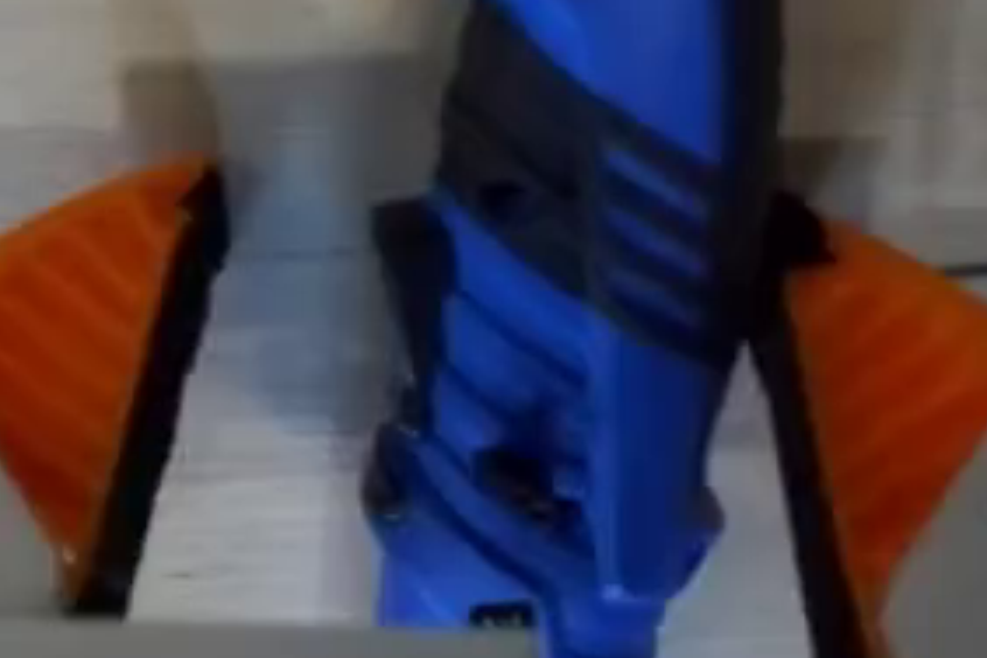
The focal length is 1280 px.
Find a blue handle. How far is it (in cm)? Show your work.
Pixel: (568, 253)
Opposite edges: (391, 275), (744, 329)
Apparent span = sqrt((744 - 391)**2 + (329 - 275)**2) = 357 px
Actual span ~ 5.3 cm
Depth = focal length * actual span / apparent span = 1280 * 5.3 / 357 = 19.0 cm
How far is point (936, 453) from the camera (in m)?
0.14
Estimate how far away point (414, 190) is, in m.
0.20
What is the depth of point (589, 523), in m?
0.19
